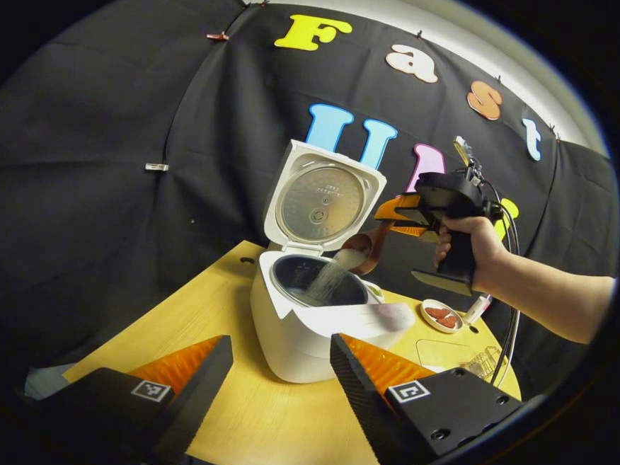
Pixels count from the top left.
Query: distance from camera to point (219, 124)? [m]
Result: 0.74 m
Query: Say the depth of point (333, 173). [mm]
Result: 441 mm
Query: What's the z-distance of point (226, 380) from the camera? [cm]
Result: 28 cm
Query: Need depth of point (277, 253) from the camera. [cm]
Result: 48 cm
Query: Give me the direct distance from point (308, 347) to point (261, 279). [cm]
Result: 18 cm
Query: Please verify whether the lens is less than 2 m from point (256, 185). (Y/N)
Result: Y
